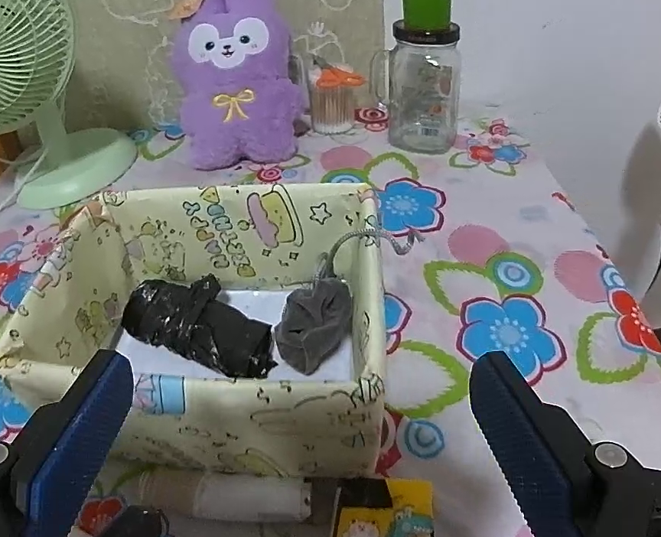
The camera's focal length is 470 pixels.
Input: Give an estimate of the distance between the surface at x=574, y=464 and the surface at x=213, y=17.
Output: Roughly 532 mm in a straight line.
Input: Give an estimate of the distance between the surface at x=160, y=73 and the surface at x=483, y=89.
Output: Roughly 445 mm in a straight line.
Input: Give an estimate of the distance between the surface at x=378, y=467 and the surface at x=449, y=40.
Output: Roughly 390 mm in a straight line.
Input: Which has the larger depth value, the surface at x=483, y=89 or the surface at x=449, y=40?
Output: Farther: the surface at x=483, y=89
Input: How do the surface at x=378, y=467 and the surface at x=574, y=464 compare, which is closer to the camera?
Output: The surface at x=574, y=464, it seems.
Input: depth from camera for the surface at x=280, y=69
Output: Its depth is about 479 mm.
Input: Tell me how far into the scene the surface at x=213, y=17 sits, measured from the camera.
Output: I'd estimate 463 mm.
